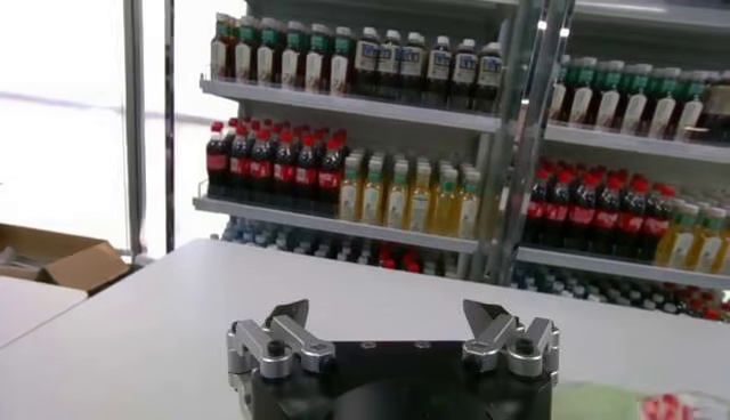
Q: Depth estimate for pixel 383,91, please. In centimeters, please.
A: 109.1 centimeters
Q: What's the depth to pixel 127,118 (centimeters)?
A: 181.5 centimeters
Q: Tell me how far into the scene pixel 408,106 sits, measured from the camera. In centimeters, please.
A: 105.6 centimeters
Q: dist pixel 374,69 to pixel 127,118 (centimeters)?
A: 139.2 centimeters
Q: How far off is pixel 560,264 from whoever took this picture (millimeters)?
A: 1095 millimeters
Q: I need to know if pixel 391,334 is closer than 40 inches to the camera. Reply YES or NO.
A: YES
